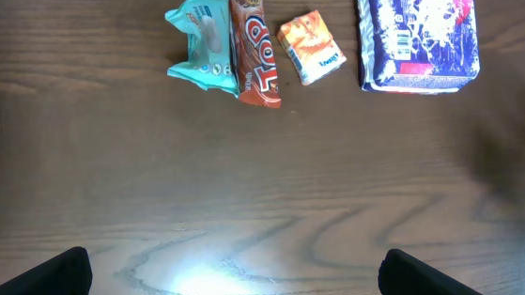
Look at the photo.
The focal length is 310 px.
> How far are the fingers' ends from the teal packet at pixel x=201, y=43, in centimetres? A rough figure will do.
Roughly 28 cm.
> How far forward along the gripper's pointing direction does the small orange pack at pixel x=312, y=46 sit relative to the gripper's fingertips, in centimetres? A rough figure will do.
Approx. 30 cm.
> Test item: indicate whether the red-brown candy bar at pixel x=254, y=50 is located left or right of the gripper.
Right!
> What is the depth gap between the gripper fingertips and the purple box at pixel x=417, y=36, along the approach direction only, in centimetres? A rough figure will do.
Approximately 29 cm.
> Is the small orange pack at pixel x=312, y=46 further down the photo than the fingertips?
No.
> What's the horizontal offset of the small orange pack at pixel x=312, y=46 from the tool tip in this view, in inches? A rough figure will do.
4 in right, approximately.
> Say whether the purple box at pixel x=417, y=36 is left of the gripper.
No
